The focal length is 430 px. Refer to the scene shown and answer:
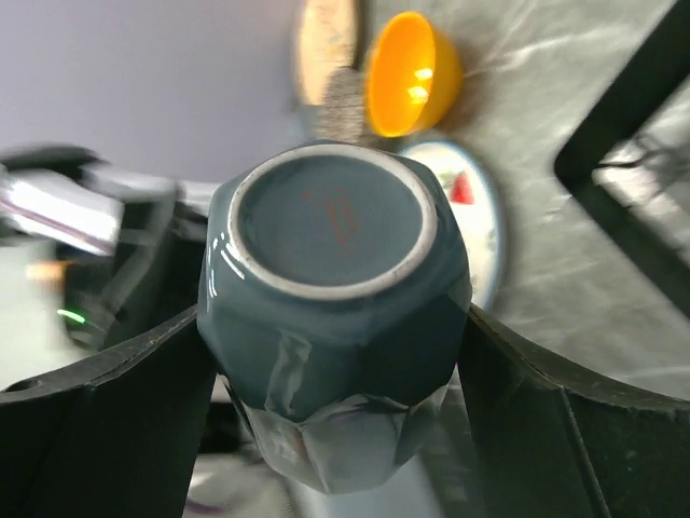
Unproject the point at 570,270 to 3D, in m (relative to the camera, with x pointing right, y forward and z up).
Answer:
(0.161, 0.312, -0.010)

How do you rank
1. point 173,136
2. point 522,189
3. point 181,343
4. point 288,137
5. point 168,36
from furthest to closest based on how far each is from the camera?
point 288,137 → point 173,136 → point 168,36 → point 522,189 → point 181,343

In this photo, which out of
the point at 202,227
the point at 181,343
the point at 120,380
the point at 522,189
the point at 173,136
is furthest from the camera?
the point at 173,136

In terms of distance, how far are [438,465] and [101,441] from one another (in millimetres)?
452

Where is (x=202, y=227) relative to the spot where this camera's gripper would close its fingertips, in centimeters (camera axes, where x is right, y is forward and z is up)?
(-9.2, 12.3, 3.8)

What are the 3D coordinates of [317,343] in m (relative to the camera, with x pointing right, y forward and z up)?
(-0.007, 0.087, -0.018)

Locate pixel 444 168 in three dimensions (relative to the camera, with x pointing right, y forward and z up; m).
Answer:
(0.091, 0.420, 0.087)

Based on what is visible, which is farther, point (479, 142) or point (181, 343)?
point (479, 142)

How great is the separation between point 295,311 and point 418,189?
0.04 m

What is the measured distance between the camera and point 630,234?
22.7cm

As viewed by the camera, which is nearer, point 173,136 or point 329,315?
point 329,315

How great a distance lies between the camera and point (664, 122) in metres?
0.25

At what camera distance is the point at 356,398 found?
3.83 inches

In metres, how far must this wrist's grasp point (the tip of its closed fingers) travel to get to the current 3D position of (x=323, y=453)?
0.05

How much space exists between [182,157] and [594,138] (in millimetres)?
765

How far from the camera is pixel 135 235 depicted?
0.23 metres

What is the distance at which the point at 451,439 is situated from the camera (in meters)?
0.44

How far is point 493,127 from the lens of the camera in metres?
0.37

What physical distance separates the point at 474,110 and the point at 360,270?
1.147ft

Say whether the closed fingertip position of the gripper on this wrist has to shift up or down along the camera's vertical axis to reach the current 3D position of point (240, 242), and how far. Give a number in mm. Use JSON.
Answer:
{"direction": "up", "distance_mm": 22}

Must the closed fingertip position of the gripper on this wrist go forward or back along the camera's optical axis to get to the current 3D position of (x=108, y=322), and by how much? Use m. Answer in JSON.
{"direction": "forward", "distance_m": 0.078}

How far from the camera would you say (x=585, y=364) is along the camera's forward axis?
1.001 feet

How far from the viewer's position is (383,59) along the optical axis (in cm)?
43.5

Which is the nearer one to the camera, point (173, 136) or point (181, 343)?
point (181, 343)

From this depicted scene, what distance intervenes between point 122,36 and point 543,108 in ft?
2.08

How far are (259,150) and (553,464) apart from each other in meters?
0.87

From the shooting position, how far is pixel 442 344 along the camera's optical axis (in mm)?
103
